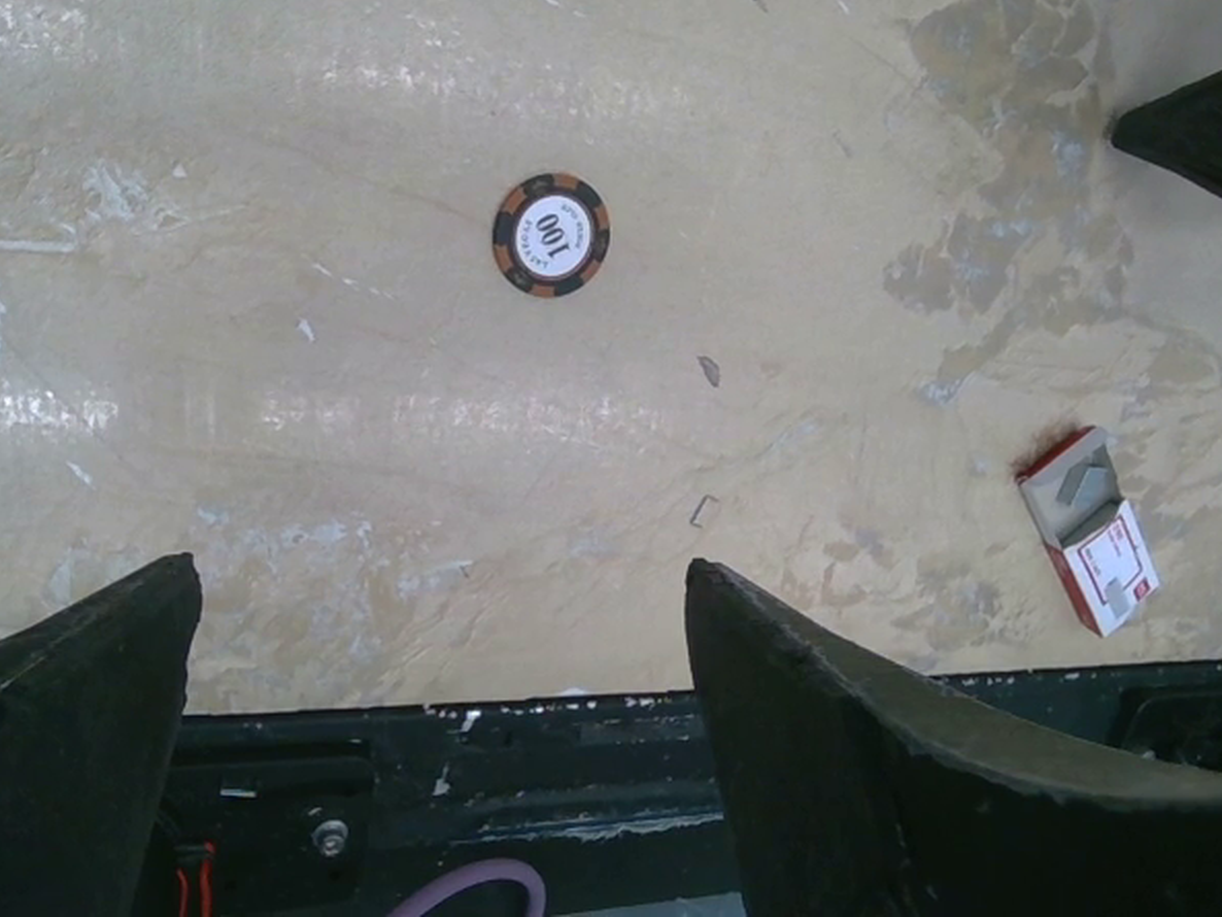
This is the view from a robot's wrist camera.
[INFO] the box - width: 4 centimeters
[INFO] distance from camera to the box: 41 centimeters
